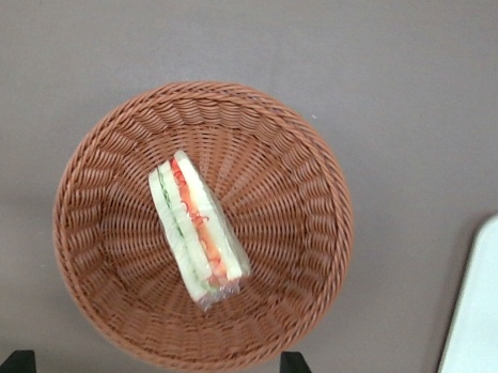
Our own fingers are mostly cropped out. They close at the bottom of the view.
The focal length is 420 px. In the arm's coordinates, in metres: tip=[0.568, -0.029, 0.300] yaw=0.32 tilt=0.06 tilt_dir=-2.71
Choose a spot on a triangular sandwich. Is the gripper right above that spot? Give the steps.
Triangular sandwich: pixel (199, 231)
Going straight down, the gripper lands at: (190, 248)
Offset right in the picture ≈ 0.007 m
Offset up in the picture ≈ 0.012 m
Picture right, in the arm's axes = (cos(yaw), sin(yaw)) = (cos(0.32), sin(0.32)) = (0.949, 0.315)
Picture up, in the arm's axes = (-sin(yaw), cos(yaw)) = (-0.315, 0.949)
Move = offset right × picture right + offset up × picture up = 0.007 × (0.949, 0.315) + 0.012 × (-0.315, 0.949) = (0.003, 0.014) m
New position = tip + move = (0.568, -0.029) + (0.003, 0.014) = (0.571, -0.015) m
Length of the move = √(0.003² + 0.014²) = 0.014 m
Lined up (within 0.02 m)? 0.014 < 0.02, so yes
